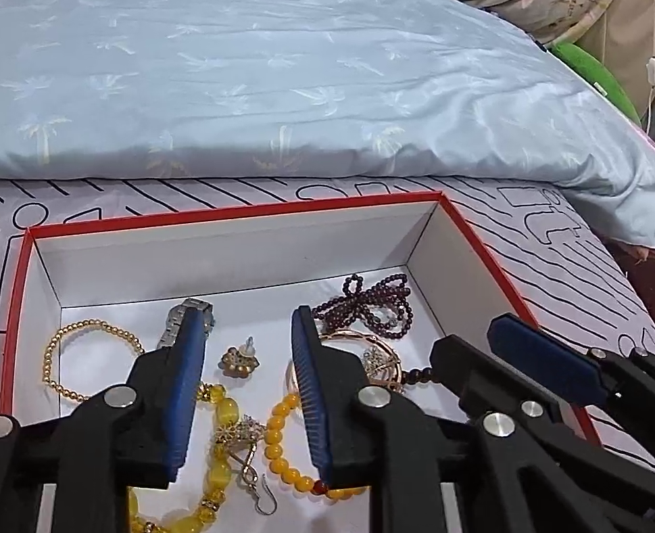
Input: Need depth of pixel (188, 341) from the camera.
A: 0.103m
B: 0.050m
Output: A
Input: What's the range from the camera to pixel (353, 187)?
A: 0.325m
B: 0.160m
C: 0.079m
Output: A
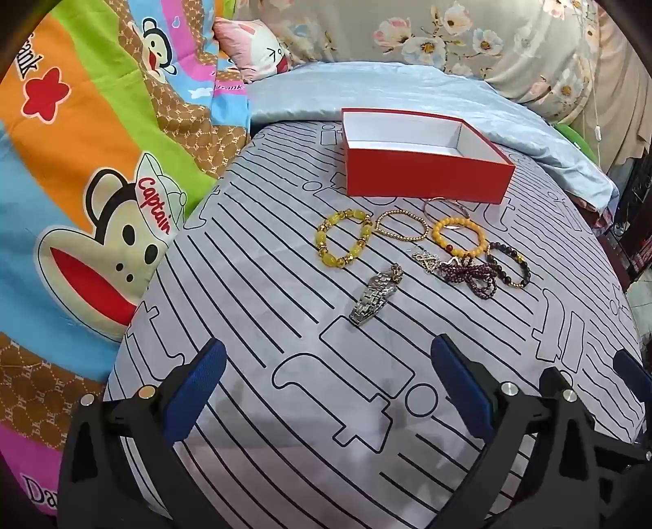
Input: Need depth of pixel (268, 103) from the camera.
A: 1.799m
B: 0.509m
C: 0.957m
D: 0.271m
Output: B
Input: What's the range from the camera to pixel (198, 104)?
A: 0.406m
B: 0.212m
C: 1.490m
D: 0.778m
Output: A
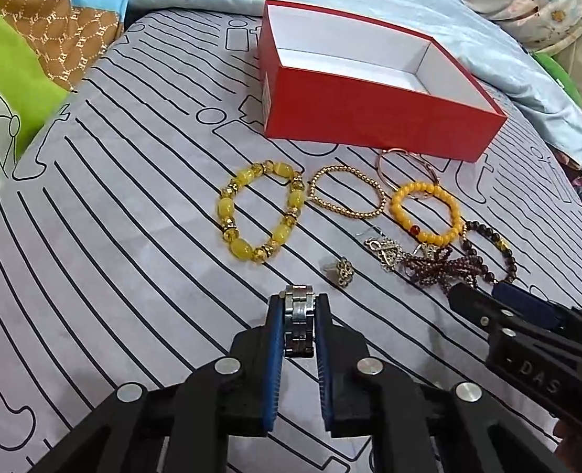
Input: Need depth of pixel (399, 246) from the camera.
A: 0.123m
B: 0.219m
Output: B
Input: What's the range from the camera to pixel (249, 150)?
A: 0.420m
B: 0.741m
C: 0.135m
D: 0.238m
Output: D
